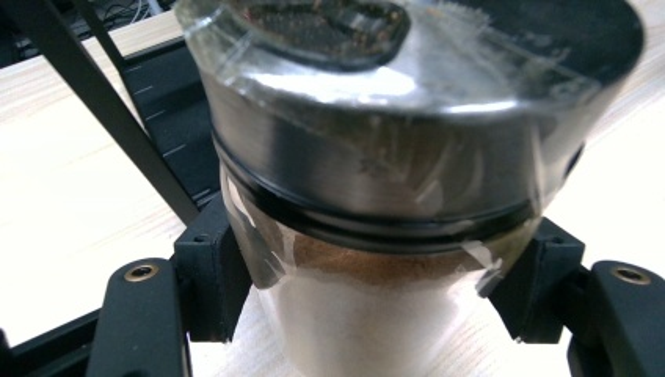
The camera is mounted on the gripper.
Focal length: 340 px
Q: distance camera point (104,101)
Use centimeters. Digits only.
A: 13.5
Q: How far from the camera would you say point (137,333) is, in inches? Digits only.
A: 2.1
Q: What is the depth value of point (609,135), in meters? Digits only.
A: 0.261
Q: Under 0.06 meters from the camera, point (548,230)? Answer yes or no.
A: no
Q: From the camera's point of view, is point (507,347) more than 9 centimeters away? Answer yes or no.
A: yes
